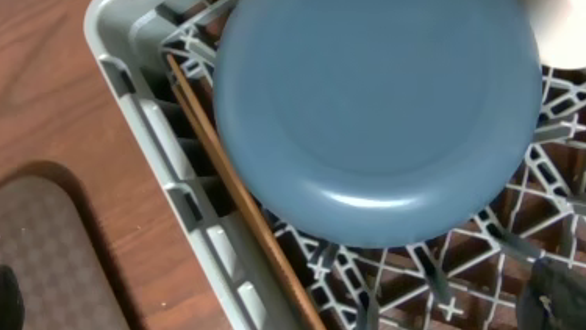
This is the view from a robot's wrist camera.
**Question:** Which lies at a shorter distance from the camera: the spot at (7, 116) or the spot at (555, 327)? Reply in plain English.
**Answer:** I'd say the spot at (555, 327).

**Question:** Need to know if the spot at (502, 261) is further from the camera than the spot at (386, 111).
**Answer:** yes

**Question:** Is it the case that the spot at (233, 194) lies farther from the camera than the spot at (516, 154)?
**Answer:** yes

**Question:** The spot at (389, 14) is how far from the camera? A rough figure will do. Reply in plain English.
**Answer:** That's 270mm.

